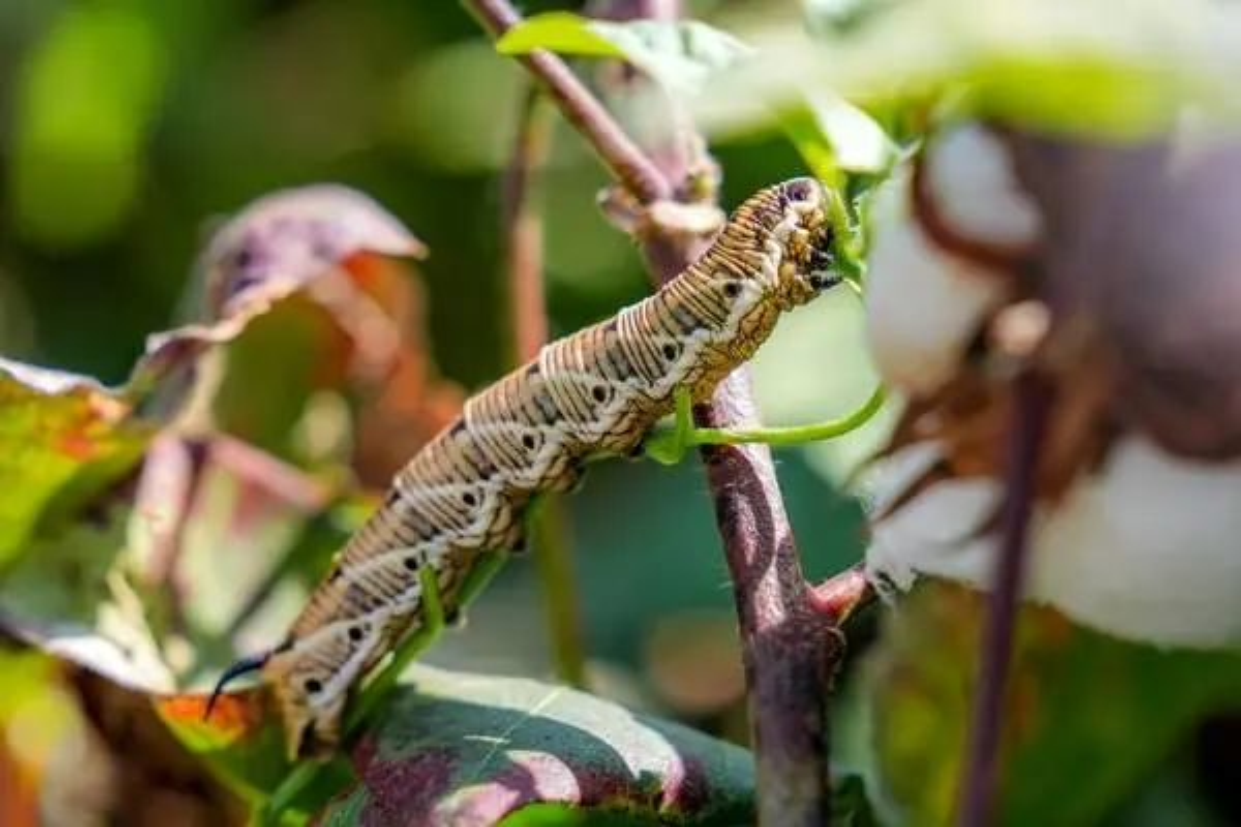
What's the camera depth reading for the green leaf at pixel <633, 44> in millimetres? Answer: 354 mm
